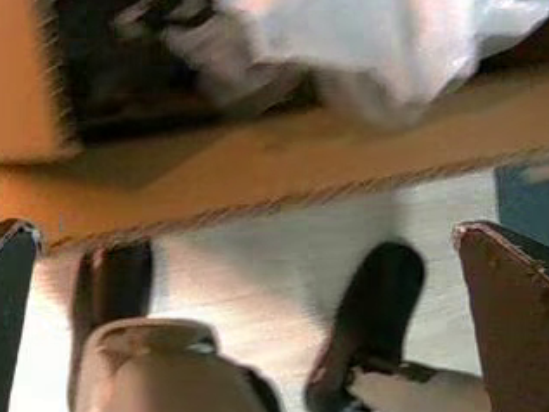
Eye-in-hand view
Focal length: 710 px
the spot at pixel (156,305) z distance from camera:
61.0 centimeters.
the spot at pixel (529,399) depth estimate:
9.1 centimeters.
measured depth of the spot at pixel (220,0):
24.9 centimeters.
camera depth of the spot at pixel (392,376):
59.1 centimeters.
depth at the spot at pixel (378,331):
65.2 centimeters.
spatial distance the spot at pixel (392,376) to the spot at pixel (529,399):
51.6 centimeters.
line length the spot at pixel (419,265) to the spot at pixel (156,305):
24.9 centimeters.
